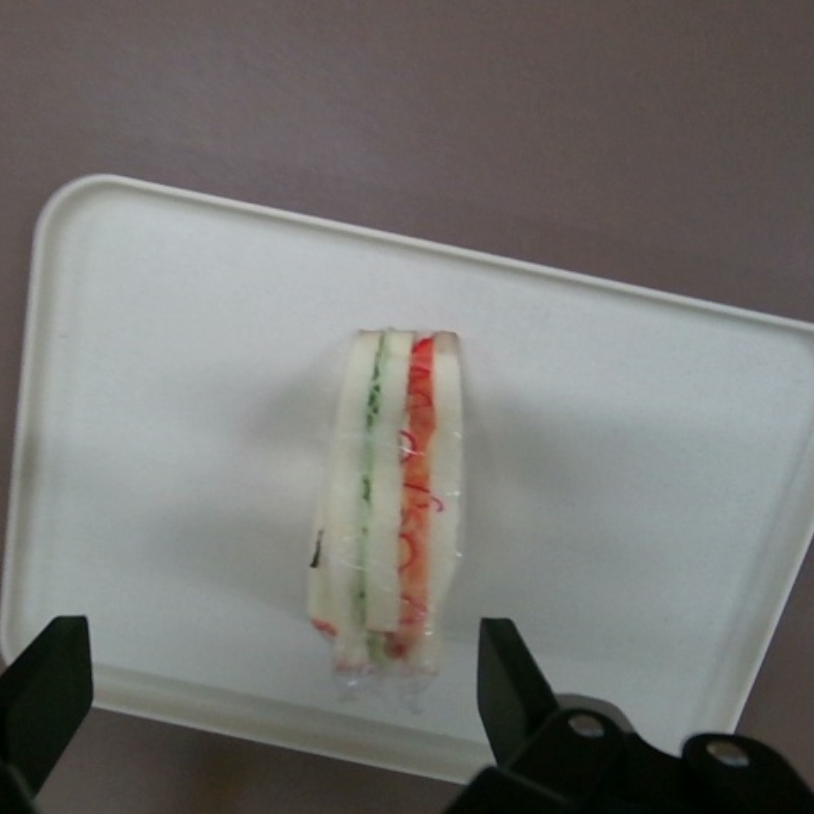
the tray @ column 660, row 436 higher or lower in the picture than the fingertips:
higher
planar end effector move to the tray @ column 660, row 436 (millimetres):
right: 163, up: 19
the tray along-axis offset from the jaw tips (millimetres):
146
